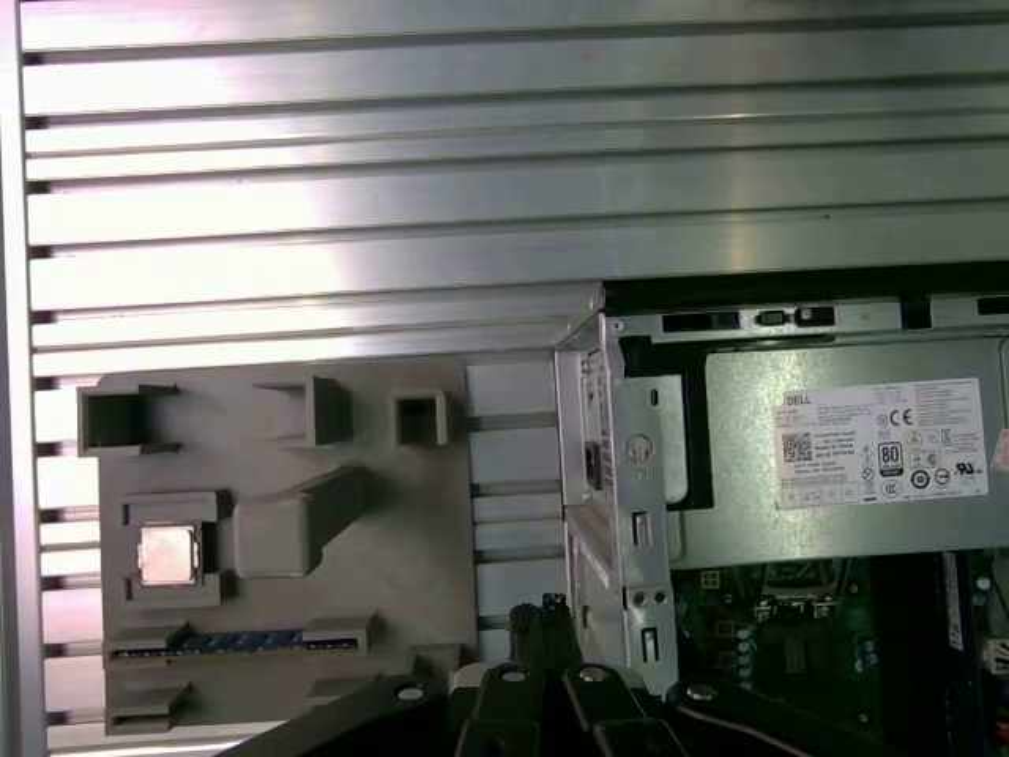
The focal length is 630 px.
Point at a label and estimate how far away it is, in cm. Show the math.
Location: (888, 442)
Opposite edges: (876, 385), (884, 501)
Size in the image = sqrt((884 - 876)^2 + (501 - 385)^2) = 116 px
Physical size ≈ 4.2 cm
Depth = focal length * physical size / size in the image = 630 * 4.2 / 116 = 22.8 cm
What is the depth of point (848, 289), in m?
0.213
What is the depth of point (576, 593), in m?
0.332
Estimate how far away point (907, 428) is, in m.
0.223
